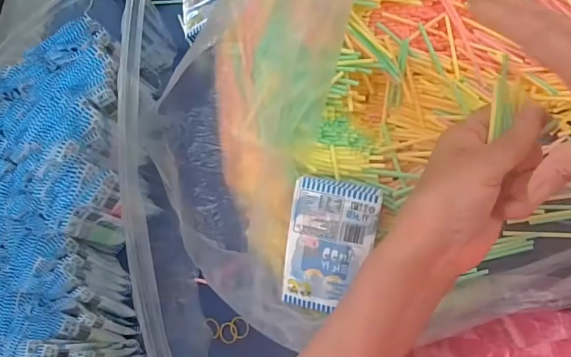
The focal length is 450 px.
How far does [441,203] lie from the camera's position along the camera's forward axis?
0.251 m

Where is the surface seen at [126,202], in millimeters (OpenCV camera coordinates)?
(-127, 14, 341)

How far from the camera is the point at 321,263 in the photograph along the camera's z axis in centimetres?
36.6

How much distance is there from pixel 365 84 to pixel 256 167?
0.385ft

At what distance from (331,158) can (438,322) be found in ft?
0.531

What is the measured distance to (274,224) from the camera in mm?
395

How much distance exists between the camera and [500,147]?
0.251 meters

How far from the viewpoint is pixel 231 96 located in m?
0.410

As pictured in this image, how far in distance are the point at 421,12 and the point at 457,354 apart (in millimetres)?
295

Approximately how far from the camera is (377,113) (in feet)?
1.313

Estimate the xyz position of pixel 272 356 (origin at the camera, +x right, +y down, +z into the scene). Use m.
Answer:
(-0.020, 0.165, 0.410)

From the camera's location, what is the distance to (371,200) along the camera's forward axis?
35.7 cm

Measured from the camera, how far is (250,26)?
389 millimetres

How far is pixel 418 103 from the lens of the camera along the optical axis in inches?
14.90

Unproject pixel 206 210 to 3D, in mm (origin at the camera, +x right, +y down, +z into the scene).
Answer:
(-68, 25, 381)
